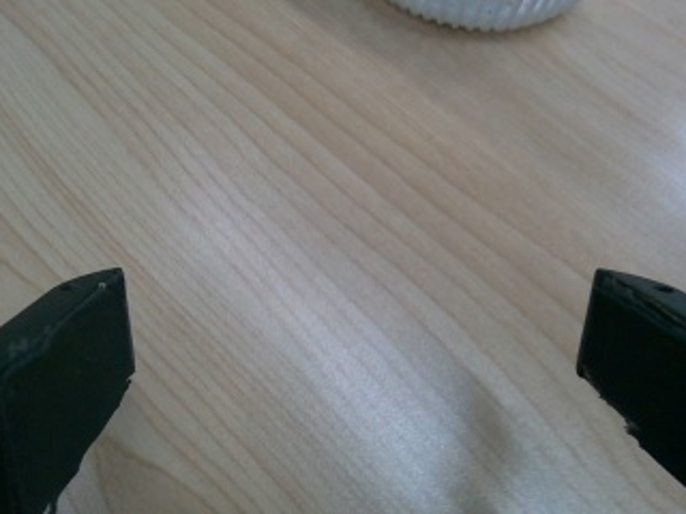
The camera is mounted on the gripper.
closer to camera: the surface at column 361, row 142 or the surface at column 86, row 493?
Answer:
surface at column 86, row 493
What's the range from the camera to the surface at column 556, row 116 in millimeters? Just the number.
Answer:
182
So how far away from us is the surface at column 547, row 435 in this picture in millimeters? Just the number.
Answer:
123
What's the camera's distance to the surface at column 189, row 249 in millimeters? Just the number.
Answer:
143
what is distance of the surface at column 20, row 245 to the camera
In millimeters, please. Just the number.
Answer:
139
